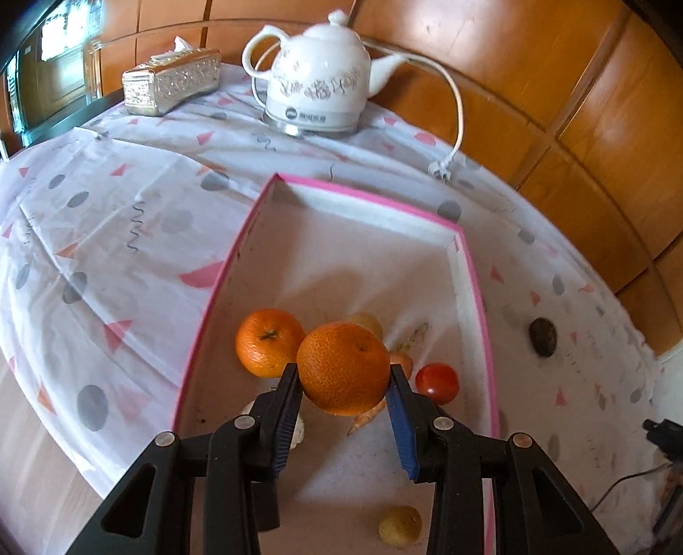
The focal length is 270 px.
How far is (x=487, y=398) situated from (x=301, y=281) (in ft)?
0.515

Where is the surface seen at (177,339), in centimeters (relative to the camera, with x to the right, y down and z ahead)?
(-10.6, 3.8, 14.9)

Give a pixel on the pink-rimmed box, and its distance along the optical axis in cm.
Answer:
(471, 284), 21.0 cm

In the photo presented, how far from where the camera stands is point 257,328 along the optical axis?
13.3cm

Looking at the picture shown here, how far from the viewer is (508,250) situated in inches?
12.22

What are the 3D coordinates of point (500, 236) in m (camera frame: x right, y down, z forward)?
(0.207, -0.057, 0.308)

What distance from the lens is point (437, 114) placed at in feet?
1.261

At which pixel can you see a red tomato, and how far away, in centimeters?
[437, 383], 15.2 centimeters

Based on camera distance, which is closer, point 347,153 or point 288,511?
point 288,511

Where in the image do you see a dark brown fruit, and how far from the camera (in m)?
(543, 337), 0.226 m

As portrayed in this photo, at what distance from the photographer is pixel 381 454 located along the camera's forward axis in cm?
13.8

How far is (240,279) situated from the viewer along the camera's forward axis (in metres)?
0.180

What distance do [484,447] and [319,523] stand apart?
0.111 meters

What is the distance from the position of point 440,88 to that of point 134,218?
1.522ft

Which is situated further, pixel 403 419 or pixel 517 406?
pixel 517 406

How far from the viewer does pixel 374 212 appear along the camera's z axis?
0.806 feet

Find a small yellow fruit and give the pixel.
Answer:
(400, 526)

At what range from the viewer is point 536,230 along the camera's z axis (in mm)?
370

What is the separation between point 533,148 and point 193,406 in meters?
0.547

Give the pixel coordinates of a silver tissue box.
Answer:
(170,80)

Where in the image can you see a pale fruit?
(367, 323)

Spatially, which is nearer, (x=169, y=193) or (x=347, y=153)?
(x=169, y=193)

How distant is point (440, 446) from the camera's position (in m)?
0.063
